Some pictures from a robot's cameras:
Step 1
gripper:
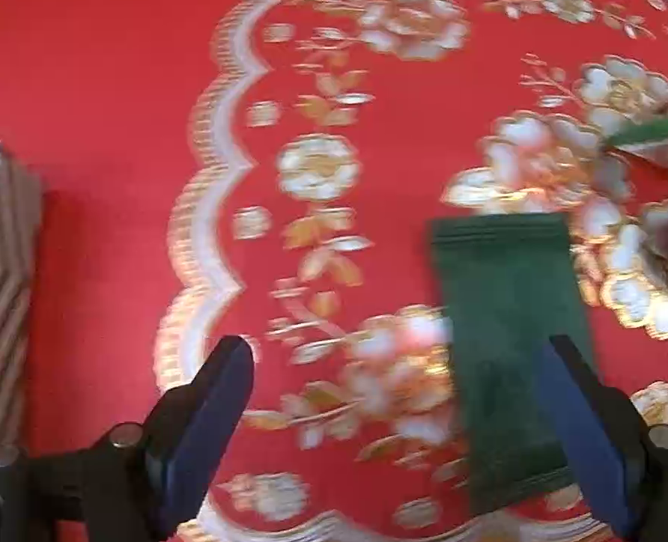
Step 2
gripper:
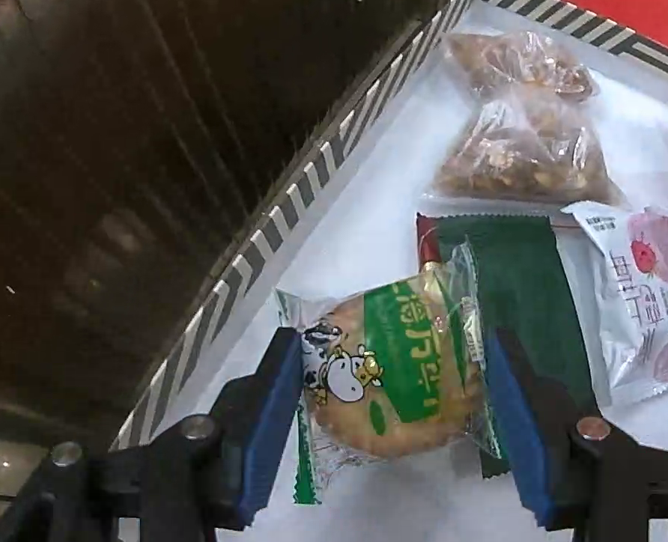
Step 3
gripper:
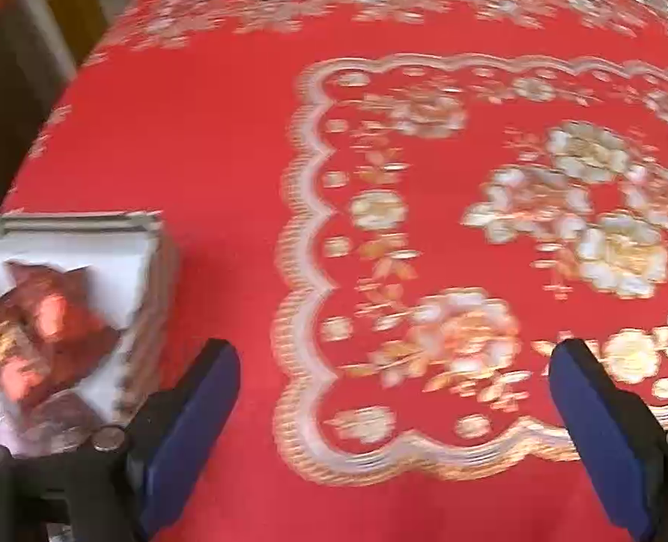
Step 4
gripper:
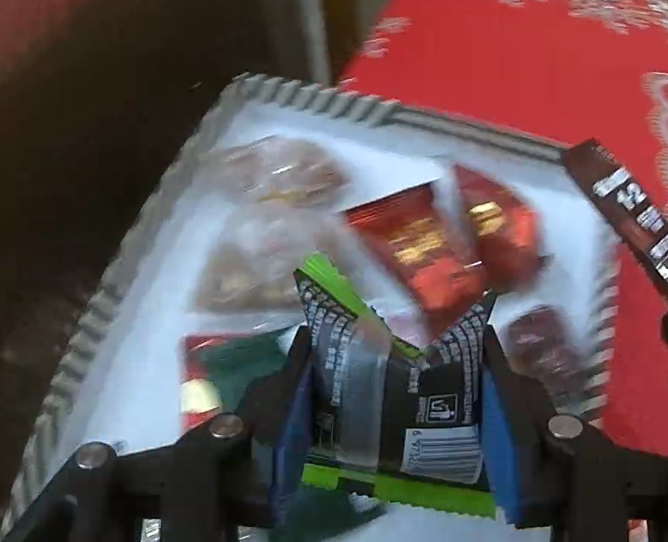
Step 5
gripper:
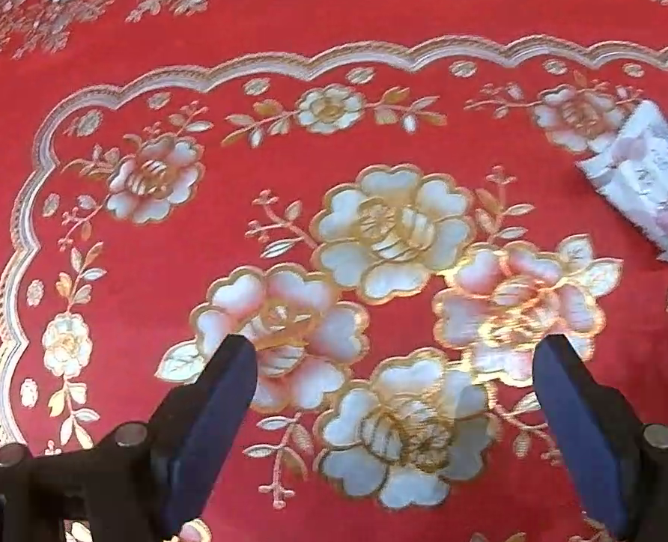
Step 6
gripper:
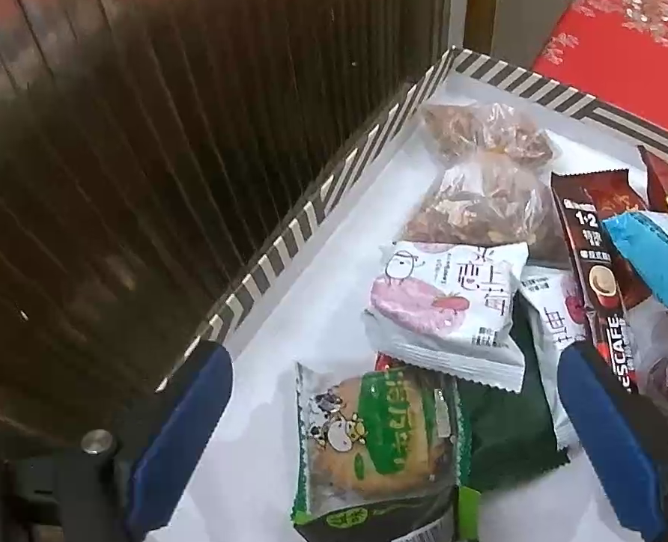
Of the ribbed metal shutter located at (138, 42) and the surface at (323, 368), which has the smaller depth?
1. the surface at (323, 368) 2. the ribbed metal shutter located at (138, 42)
1.
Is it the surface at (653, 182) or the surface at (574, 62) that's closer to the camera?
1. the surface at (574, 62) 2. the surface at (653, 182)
2.
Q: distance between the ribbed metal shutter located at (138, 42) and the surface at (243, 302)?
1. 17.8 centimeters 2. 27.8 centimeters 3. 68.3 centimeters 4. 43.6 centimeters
1.
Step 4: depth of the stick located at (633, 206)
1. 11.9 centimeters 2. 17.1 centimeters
1.
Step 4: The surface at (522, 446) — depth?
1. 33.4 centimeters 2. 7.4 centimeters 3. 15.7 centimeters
2.
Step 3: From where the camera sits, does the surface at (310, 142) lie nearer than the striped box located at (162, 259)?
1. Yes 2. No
2.
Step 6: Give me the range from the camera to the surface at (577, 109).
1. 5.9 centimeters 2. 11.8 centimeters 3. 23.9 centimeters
3.
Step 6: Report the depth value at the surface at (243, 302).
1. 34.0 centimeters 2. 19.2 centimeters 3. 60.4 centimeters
2.
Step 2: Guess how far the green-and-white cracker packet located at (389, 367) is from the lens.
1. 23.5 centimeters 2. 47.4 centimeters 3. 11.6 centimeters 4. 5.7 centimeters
3.
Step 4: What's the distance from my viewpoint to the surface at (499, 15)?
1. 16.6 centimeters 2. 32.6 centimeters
2.
